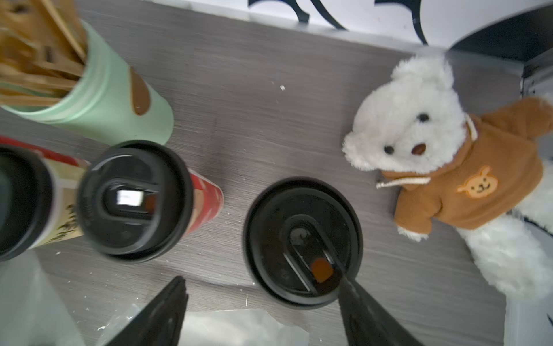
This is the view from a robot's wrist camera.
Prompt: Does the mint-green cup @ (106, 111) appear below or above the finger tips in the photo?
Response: above

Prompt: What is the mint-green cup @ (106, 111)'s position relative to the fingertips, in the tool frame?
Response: left by 17.8 centimetres, up by 5.1 centimetres, forward by 15.6 centimetres

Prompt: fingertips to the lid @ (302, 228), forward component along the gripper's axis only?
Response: 4.0 centimetres

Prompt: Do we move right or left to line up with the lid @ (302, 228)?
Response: right

